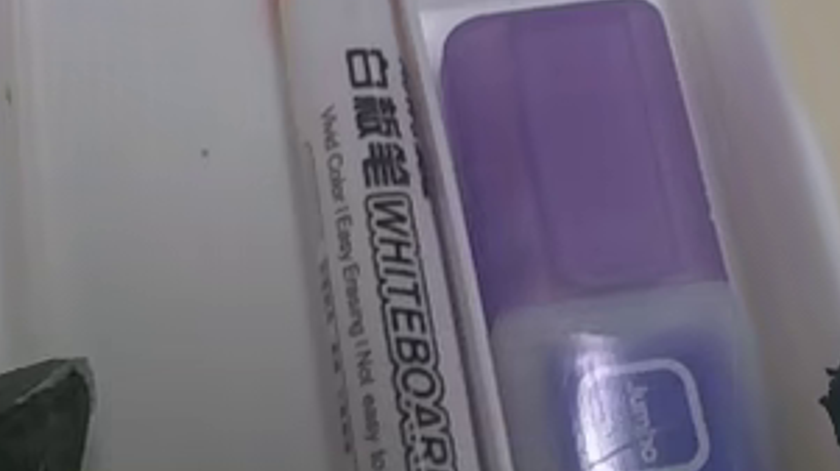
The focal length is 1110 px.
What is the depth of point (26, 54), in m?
0.129
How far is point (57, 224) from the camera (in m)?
0.124
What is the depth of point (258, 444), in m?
0.119
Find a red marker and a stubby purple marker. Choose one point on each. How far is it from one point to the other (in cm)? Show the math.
Red marker: pixel (380, 461), depth ~ 10.6 cm
Stubby purple marker: pixel (632, 461), depth ~ 10.4 cm
Gap in the image plane ~ 2.3 cm
Depth gap = 10.6 - 10.4 = 0.2 cm
Total distance = sqrt(gap in the image plane**2 + depth gap**2) = sqrt(2.3**2 + 0.2**2) = 2.3 cm
